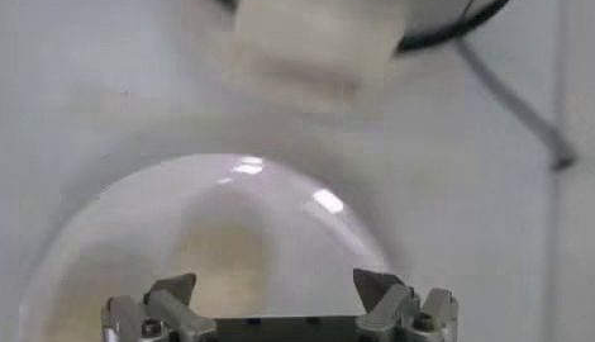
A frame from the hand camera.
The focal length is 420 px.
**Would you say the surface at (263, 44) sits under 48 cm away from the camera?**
yes

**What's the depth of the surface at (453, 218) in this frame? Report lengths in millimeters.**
424 mm

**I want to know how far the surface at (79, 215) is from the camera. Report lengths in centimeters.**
32.3 cm

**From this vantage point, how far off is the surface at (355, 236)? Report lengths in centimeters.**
38.0 cm

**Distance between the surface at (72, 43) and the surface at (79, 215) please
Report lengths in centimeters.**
16.5 cm

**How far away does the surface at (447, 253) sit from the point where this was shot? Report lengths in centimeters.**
41.5 cm

